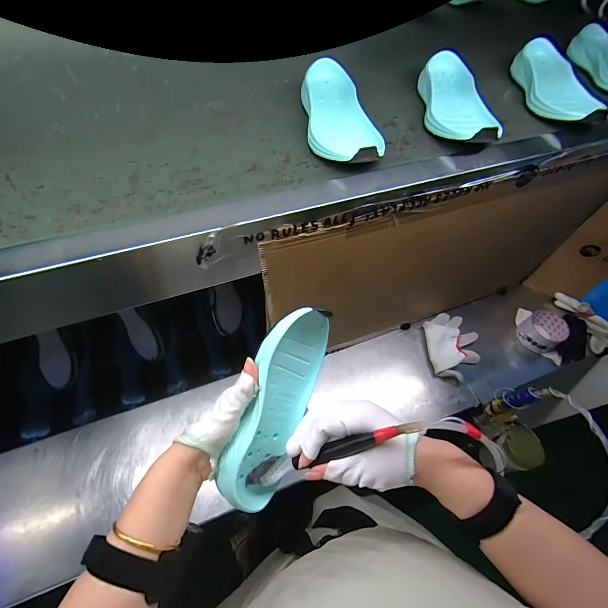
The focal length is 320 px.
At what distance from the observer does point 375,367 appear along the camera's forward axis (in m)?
0.709

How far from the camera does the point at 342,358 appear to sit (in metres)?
0.716

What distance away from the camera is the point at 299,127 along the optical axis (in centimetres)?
45.1

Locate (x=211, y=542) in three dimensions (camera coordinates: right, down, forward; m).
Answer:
(-0.286, 0.741, 1.004)

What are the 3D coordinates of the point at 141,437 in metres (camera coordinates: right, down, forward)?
(-0.304, 0.250, 0.605)

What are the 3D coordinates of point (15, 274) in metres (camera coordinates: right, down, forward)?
(-0.266, -0.027, 0.298)

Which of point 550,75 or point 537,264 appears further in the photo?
point 537,264

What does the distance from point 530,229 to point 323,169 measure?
0.506 m

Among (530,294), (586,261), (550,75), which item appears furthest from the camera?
(530,294)

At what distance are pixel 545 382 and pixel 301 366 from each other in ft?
2.840

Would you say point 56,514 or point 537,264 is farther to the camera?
point 537,264

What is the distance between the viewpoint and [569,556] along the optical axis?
0.854 ft

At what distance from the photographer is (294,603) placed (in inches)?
9.82

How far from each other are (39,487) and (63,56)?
2.398 feet

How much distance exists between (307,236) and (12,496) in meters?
0.669

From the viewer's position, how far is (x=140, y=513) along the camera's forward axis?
0.281m

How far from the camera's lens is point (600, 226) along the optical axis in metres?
0.633

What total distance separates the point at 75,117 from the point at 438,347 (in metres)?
0.746

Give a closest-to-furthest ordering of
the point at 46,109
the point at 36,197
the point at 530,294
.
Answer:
the point at 36,197 < the point at 46,109 < the point at 530,294

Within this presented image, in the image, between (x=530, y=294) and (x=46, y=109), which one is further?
(x=530, y=294)

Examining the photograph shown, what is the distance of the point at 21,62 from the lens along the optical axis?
516 mm

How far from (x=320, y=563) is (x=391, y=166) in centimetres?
45.2

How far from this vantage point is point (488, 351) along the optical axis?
0.727 m
